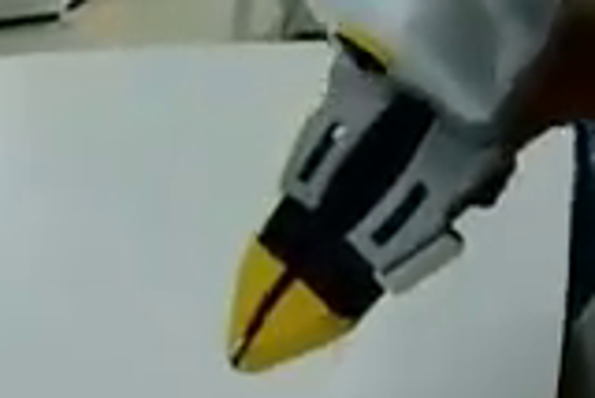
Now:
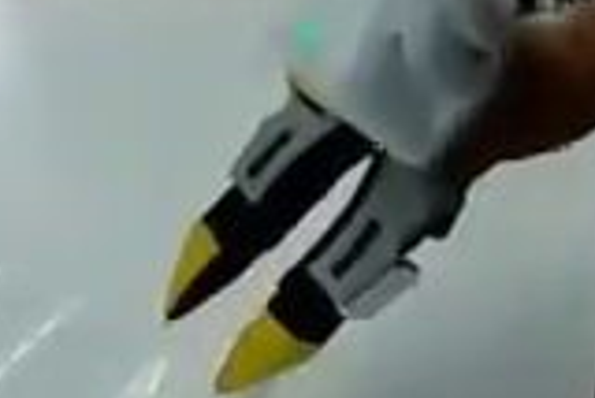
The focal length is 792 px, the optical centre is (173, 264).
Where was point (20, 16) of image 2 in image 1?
out of view
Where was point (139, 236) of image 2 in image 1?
[116, 302]
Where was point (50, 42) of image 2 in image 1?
[15, 111]
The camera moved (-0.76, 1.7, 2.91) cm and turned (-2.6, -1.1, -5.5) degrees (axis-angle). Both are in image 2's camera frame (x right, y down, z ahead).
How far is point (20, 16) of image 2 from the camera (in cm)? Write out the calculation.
In image 1: out of view, so can't triangulate
Estimated depth ~ 103.7 cm
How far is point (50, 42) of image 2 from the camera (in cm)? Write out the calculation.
In image 1: (15, 111)
Lens distortion: too large to triangulate
Estimated depth ~ 91.4 cm
